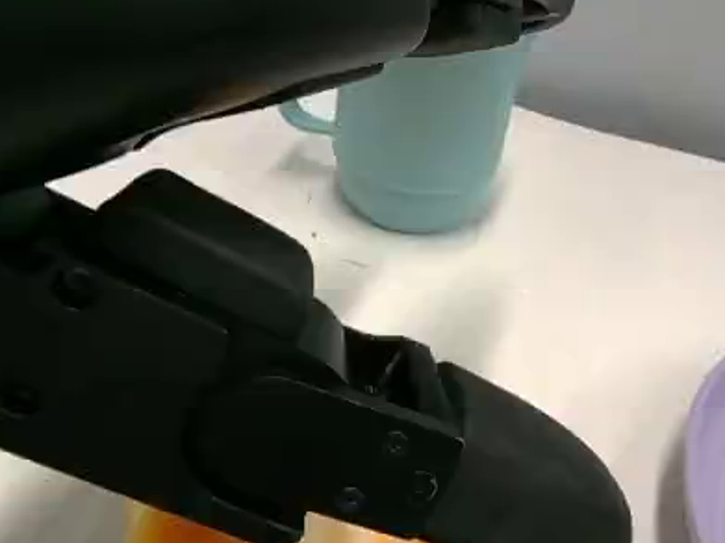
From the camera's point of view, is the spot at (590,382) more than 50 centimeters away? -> no
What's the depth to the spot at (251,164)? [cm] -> 35.6
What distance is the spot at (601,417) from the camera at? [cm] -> 24.1
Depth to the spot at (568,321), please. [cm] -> 28.0
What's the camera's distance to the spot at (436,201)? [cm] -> 30.9
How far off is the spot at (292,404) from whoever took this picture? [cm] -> 8.9
